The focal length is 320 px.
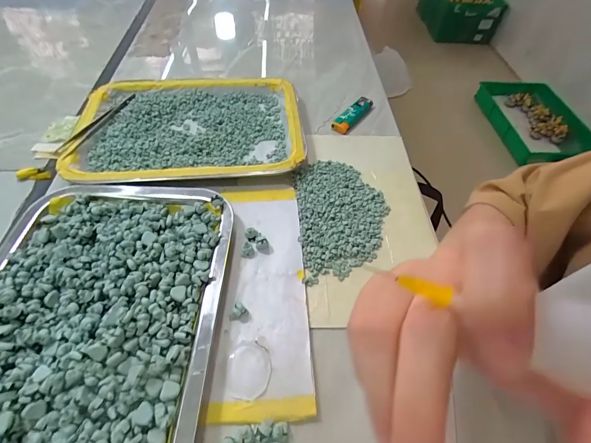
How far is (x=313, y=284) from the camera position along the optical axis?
28.2 cm

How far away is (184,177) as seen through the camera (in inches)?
12.96

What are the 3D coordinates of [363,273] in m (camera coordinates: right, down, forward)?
(0.062, 0.048, 0.292)

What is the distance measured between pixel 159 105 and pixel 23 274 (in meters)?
0.255

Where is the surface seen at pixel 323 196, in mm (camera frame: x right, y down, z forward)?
(30, -26, 338)

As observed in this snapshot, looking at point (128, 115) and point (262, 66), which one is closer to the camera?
point (128, 115)

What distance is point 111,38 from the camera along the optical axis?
0.566 metres

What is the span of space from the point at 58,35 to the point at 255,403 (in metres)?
0.669

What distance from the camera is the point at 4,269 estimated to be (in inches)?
10.25

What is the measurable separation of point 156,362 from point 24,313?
115 millimetres

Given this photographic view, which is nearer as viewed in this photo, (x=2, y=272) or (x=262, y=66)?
(x=2, y=272)

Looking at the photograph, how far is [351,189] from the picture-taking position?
1.133 ft

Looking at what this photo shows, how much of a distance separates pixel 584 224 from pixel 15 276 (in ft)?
1.506

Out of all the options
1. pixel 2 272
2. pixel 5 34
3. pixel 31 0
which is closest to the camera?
pixel 2 272

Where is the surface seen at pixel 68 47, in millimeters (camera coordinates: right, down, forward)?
(-379, -291, 532)

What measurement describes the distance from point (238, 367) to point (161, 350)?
5.7 centimetres

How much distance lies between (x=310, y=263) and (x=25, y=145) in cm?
36.7

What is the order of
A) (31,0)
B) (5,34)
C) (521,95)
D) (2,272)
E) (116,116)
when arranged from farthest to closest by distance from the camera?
(521,95) > (31,0) > (5,34) > (116,116) > (2,272)

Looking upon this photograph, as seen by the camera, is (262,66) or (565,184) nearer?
(565,184)

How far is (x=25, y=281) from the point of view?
0.255 metres

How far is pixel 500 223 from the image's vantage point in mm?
278

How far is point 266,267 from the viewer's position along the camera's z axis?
0.940ft

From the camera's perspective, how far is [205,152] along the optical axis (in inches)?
14.39
